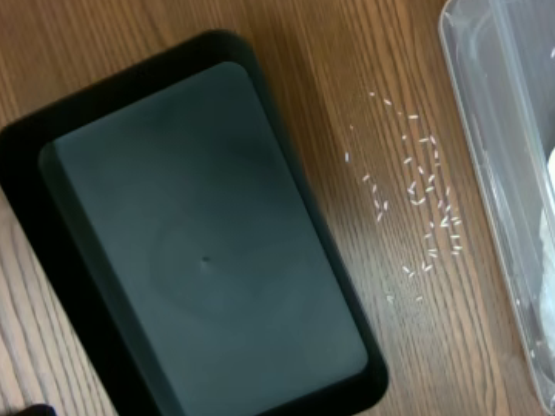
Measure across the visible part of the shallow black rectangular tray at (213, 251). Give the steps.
True span ≈ 19.3 cm
Edge pixels: (68, 313), (316, 208)
Apparent span = √((316 - 68)² + (313 - 208)²) = 269 px
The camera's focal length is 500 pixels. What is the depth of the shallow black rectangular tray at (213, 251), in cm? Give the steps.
Distance = focal length × true span / apparent span = 500 × 19.3 / 269 = 35.9 cm
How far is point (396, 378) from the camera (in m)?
0.385
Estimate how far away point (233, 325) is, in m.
0.379
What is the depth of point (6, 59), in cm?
35.3
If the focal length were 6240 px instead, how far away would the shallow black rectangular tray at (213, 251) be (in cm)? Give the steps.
Distance = focal length × true span / apparent span = 6240 × 19.3 / 269 = 447.7 cm
